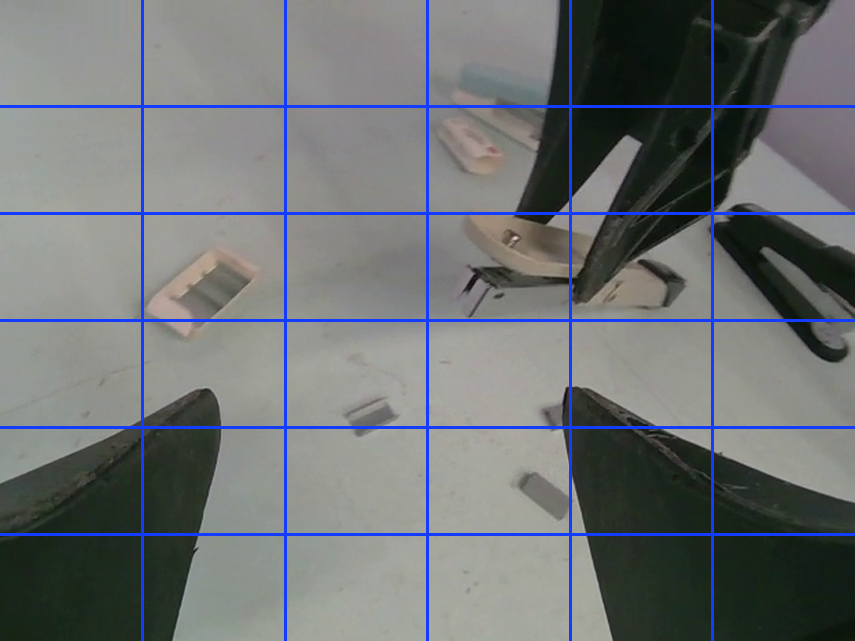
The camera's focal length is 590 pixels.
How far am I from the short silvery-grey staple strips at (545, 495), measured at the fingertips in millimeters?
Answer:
206 millimetres
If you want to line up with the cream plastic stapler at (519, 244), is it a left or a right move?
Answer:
right
